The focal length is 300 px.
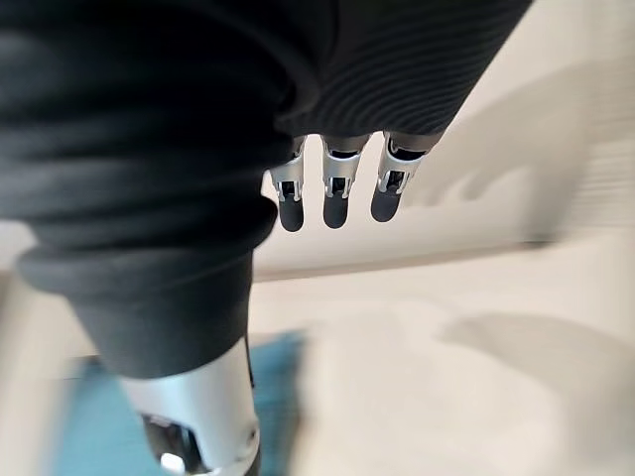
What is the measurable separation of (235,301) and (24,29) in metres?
0.05

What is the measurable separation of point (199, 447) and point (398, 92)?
0.327 feet

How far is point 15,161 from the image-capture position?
0.140 feet

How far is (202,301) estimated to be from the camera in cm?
6.0

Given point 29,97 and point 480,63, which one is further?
point 480,63

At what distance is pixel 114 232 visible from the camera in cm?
5.0

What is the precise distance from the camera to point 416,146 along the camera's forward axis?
0.377 ft

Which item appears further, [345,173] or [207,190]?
[345,173]

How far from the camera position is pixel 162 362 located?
0.06 meters

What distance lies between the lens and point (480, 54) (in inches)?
2.81

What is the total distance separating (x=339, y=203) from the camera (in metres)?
0.19

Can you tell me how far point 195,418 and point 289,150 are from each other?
0.207 ft

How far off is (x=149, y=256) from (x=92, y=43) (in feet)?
0.10

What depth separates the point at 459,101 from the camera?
8.7 cm

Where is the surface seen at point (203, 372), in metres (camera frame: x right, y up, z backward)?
(-0.023, -0.026, -0.064)

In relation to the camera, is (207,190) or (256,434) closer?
(207,190)

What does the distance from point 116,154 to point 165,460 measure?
0.07m

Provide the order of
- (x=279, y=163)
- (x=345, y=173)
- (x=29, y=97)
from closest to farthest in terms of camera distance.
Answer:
(x=29, y=97) → (x=279, y=163) → (x=345, y=173)

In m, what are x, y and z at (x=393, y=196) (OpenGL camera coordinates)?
(0.049, 0.031, -0.175)

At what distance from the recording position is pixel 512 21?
6.3cm

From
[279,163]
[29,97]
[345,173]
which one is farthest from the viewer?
[345,173]

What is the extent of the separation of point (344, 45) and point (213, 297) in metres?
0.06

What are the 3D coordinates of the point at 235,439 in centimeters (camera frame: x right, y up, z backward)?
(-1.8, -4.6, -7.3)
